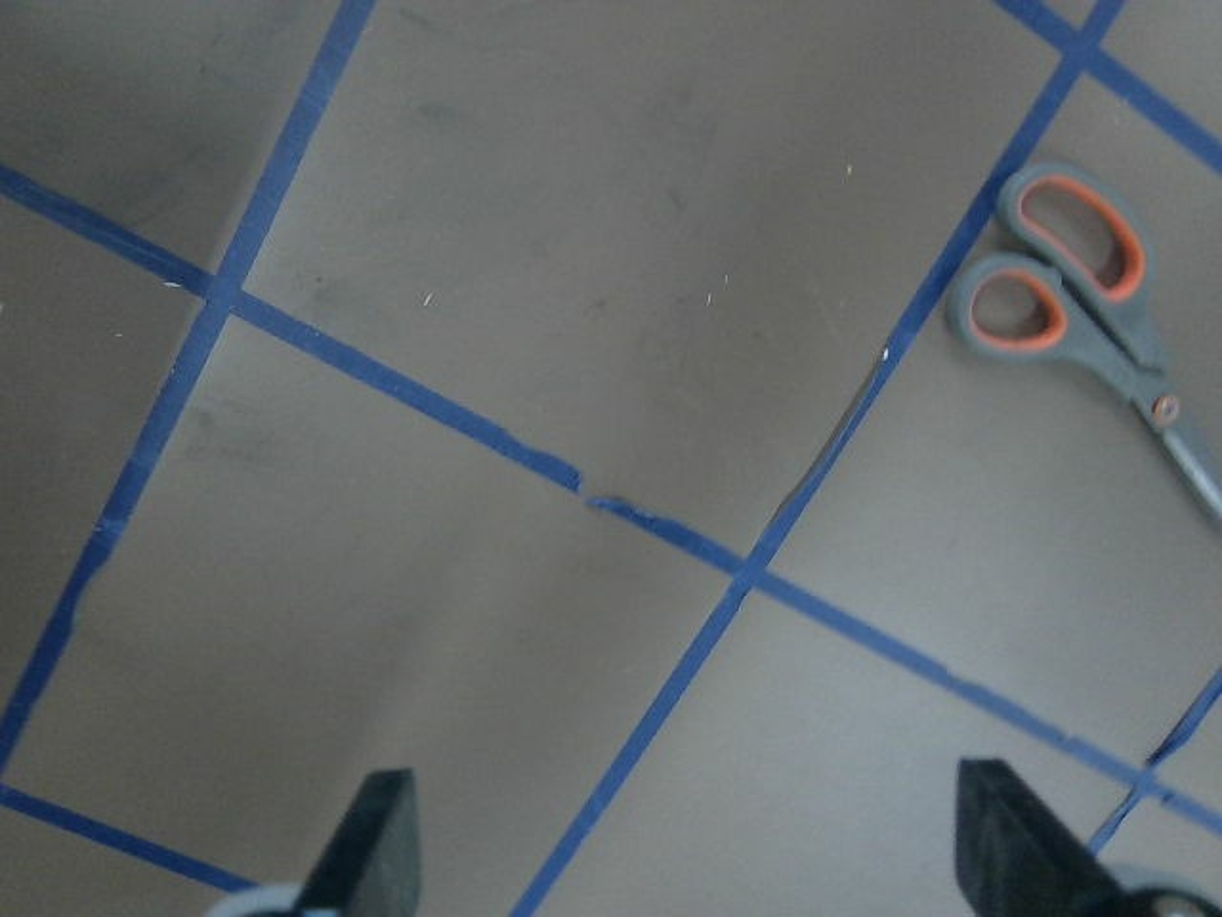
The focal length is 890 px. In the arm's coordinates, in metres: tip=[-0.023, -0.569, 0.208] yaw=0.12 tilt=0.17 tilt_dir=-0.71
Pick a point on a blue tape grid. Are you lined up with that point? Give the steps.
Blue tape grid: at (1079, 48)
Where the gripper would land: (588, 488)
Offset right in the image ≈ 0.191 m
Offset up in the image ≈ 0.165 m
Image right, in the arm's axes = (cos(yaw), sin(yaw)) = (cos(0.12), sin(0.12)) = (0.993, 0.120)
Image up, in the arm's axes = (-sin(yaw), cos(yaw)) = (-0.120, 0.993)
Move = offset right × image right + offset up × image up = 0.191 × (0.993, 0.120) + 0.165 × (-0.120, 0.993) = (0.170, 0.187) m
New position = tip + move = (-0.023, -0.569) + (0.170, 0.187) = (0.147, -0.382) m
Length of the move = √(0.170² + 0.187²) = 0.253 m
Lined up (within 0.02 m)? 0.253 ≥ 0.02, so no
